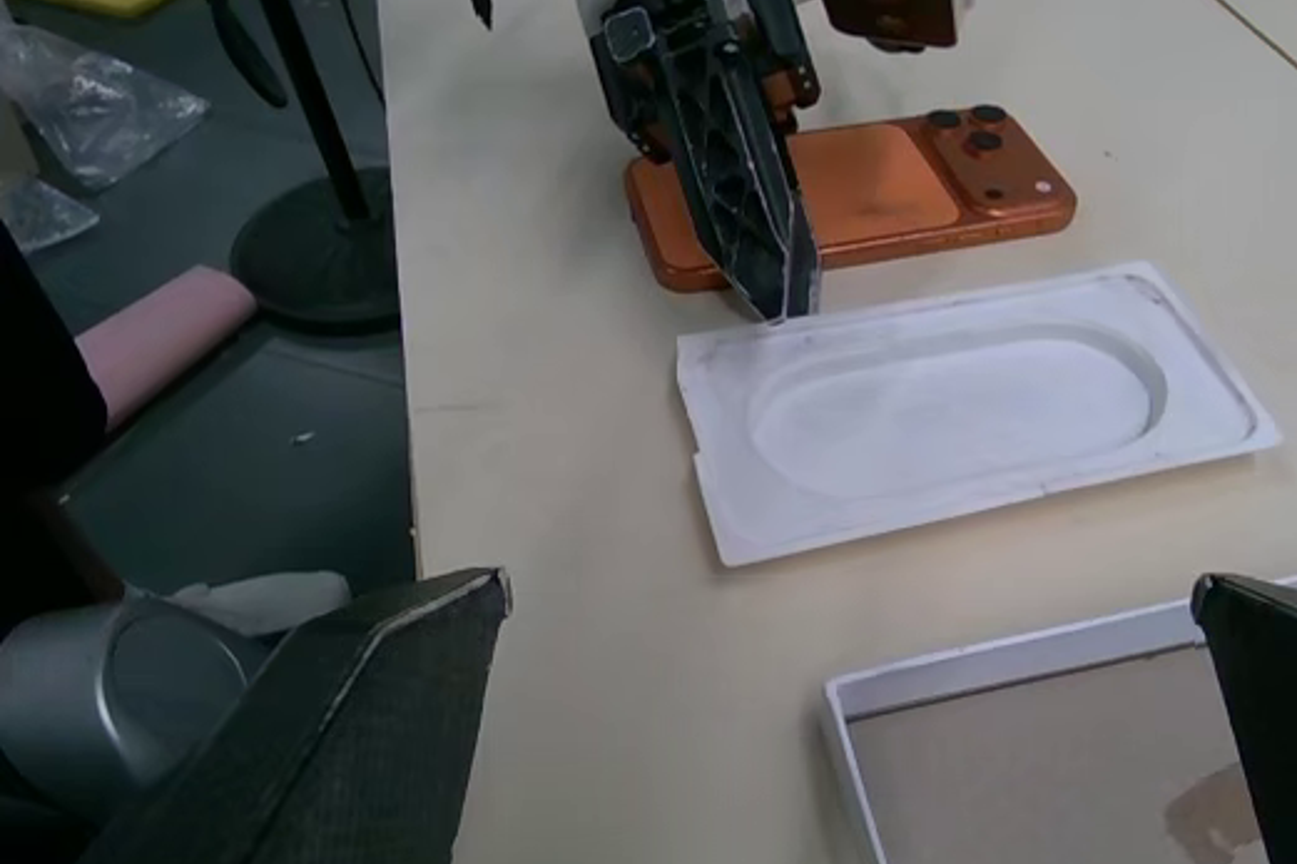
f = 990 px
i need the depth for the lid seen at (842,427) 304 mm
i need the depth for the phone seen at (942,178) 370 mm
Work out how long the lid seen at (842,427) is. 173 mm
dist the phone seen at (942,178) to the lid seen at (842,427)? 128 mm
